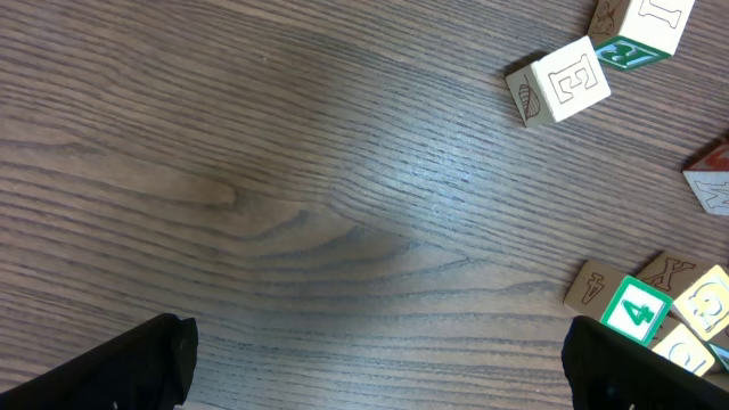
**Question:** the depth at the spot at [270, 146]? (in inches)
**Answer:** Approximately 7.7 inches.

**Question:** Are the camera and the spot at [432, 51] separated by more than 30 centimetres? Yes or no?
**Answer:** No.

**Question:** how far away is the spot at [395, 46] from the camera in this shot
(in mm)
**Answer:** Approximately 195 millimetres.

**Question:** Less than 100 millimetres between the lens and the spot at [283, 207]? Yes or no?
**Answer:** No.

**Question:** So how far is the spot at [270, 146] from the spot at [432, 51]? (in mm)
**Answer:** Approximately 99 millimetres.

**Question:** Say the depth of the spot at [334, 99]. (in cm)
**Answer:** Approximately 19.5 centimetres.

